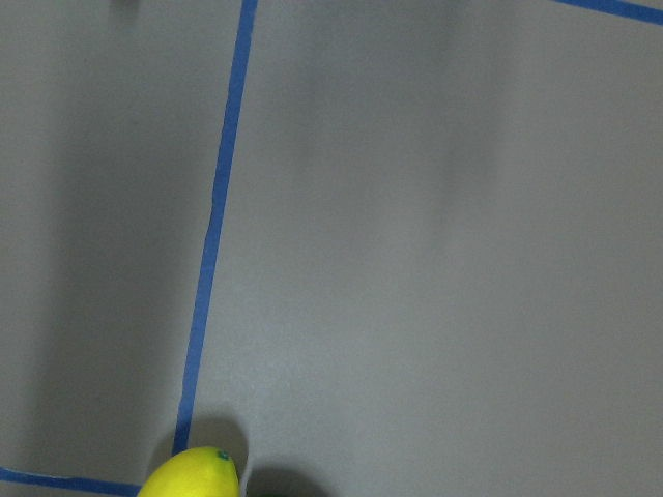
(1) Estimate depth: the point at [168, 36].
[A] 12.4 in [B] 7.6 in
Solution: A
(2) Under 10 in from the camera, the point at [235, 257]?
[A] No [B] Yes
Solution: A
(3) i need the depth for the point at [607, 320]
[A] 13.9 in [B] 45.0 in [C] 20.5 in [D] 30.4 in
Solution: A
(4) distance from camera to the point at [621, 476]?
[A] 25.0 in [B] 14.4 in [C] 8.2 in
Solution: B
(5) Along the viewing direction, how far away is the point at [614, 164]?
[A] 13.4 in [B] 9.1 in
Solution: A
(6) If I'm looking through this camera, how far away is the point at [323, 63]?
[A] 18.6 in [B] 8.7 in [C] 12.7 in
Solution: C
